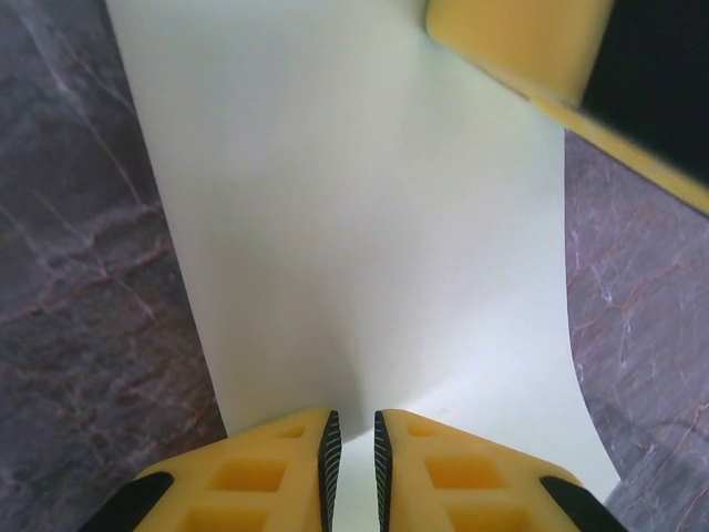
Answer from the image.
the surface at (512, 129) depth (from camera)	9 cm
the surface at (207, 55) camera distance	6 cm
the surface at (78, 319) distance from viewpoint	6 cm
